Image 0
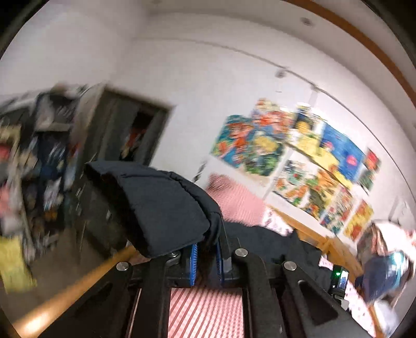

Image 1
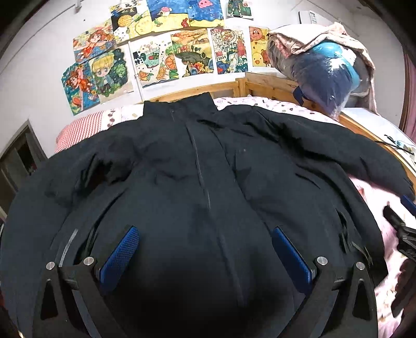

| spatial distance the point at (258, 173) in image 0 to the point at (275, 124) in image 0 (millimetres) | 387 |
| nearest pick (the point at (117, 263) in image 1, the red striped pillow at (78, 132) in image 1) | point at (117, 263) in image 1 |
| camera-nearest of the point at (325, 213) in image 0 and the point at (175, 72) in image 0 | point at (325, 213) in image 0 |
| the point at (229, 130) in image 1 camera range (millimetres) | 390 |
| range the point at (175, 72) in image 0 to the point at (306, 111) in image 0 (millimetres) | 1161 |
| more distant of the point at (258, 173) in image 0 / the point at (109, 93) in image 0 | point at (109, 93) in image 0 |
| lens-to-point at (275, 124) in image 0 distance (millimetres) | 1051 |
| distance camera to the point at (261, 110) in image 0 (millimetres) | 1066 |
